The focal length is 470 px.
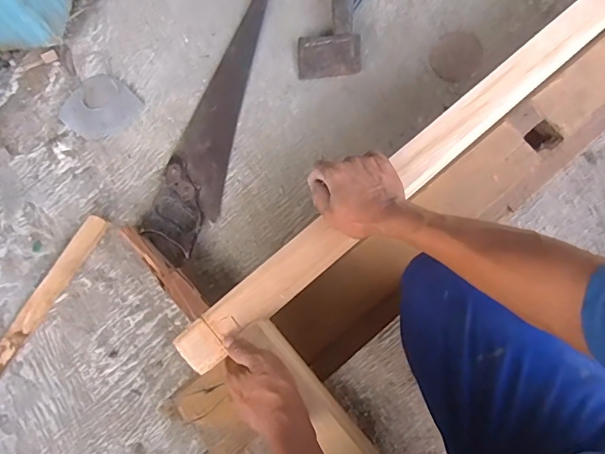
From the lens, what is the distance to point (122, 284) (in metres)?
0.792

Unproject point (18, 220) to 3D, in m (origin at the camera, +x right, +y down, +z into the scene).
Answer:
(-0.481, -0.012, 0.805)

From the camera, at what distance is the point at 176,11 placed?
32.73 inches

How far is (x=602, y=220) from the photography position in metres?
0.763

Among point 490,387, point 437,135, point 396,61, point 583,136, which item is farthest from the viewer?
point 396,61

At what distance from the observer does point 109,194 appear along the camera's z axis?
2.661 ft

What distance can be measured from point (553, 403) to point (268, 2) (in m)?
0.744

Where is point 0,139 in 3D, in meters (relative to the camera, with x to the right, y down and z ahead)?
(-0.527, -0.154, 0.822)

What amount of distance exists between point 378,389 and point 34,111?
2.500ft

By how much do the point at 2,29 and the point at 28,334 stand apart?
0.497 metres

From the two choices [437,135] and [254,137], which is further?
[254,137]

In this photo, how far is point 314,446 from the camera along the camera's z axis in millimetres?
478

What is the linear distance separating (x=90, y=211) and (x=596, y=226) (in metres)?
0.849

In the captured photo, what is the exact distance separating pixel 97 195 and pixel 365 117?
48.1 centimetres

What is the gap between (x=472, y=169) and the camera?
0.710 m

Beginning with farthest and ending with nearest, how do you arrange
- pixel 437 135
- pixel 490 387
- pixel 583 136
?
pixel 583 136
pixel 437 135
pixel 490 387

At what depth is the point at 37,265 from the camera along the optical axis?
79.8cm

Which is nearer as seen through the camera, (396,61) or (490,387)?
(490,387)

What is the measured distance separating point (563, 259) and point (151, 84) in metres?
0.701

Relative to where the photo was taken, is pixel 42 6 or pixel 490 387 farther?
pixel 42 6

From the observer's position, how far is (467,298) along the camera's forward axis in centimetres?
51.6

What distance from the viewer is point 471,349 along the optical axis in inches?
20.25

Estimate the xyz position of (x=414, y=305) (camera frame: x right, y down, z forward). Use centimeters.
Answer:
(13.4, 9.2, 55.8)
